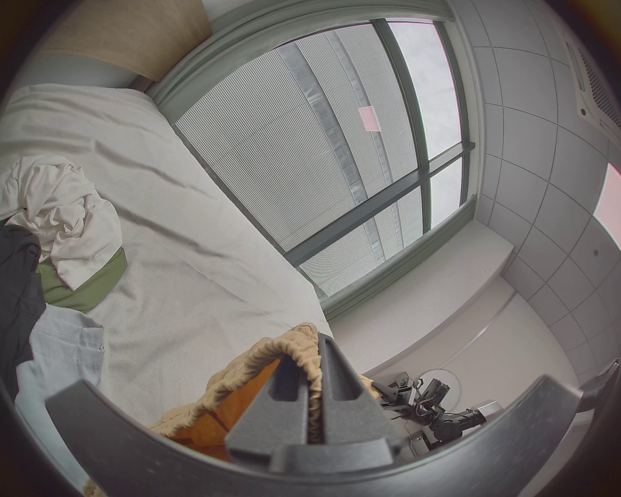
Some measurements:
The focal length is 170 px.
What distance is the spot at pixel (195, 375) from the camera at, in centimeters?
I'd say 23.1 cm.
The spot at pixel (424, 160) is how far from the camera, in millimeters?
1367 mm or so.
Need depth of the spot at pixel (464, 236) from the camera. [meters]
Close to 1.895 m.
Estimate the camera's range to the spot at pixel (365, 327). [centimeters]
Around 186.9 cm.
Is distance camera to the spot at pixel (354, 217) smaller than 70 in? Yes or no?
yes
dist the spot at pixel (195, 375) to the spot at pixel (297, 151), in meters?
They're about 1.252 m apart.
